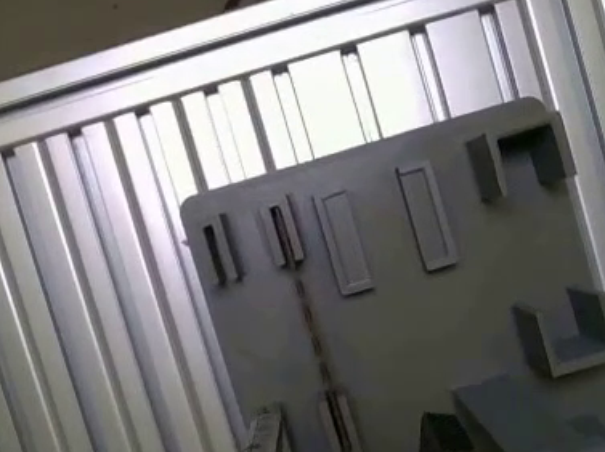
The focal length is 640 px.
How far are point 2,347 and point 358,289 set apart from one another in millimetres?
205

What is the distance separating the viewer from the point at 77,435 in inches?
13.95

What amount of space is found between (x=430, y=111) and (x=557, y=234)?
3.80 inches

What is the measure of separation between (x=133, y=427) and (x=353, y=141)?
0.666 ft

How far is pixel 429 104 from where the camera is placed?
35.3 cm

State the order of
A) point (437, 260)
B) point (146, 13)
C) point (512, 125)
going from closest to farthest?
1. point (512, 125)
2. point (437, 260)
3. point (146, 13)

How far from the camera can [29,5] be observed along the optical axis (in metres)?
1.122

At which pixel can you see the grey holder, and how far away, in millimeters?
(430,345), 345 millimeters

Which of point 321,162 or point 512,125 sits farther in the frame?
point 321,162

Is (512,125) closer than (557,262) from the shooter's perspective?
Yes

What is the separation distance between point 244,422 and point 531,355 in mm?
159

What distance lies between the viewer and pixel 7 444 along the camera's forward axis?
355 millimetres

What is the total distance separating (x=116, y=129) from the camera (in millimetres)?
356

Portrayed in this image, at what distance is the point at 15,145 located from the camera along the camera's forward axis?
0.358m

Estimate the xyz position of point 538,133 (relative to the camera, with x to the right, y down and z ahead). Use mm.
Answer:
(121, -47, 327)

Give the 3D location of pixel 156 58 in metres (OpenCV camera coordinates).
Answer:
(-0.080, -0.092, 0.355)

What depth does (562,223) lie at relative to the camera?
13.59 inches

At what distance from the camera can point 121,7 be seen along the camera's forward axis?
111.3 centimetres
